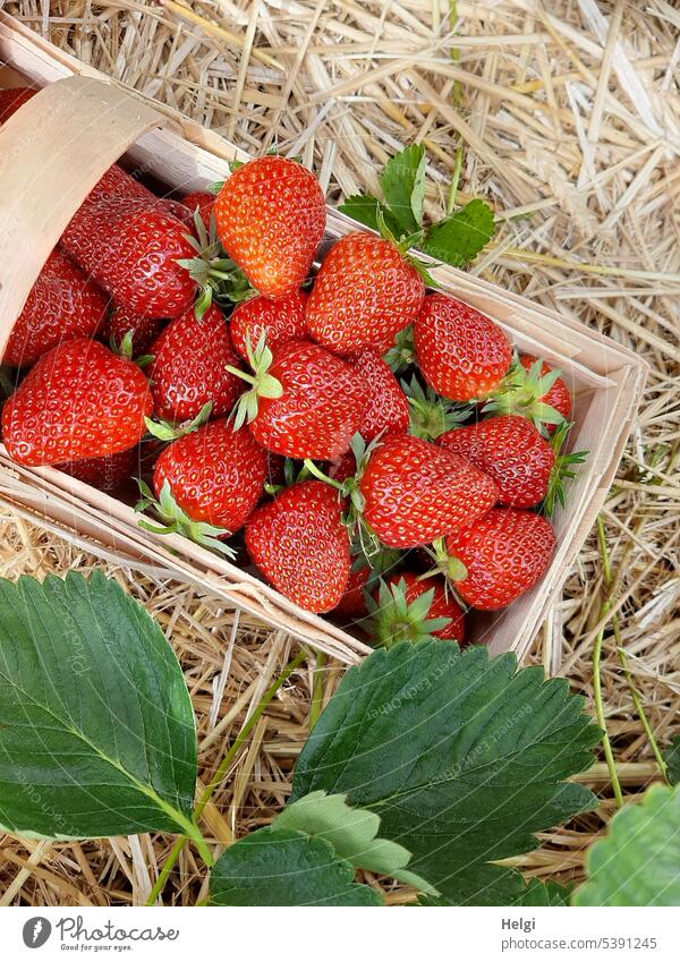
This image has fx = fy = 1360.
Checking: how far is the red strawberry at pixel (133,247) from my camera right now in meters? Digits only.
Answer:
0.399
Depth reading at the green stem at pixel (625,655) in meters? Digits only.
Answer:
0.482
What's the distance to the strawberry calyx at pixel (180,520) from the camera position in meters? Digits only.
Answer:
0.395
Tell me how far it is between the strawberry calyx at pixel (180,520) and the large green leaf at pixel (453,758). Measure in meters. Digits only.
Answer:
0.104
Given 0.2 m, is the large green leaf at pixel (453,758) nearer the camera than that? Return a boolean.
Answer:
False
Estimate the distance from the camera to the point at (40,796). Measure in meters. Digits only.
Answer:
0.376
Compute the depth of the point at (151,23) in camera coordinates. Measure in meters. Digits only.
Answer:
0.495
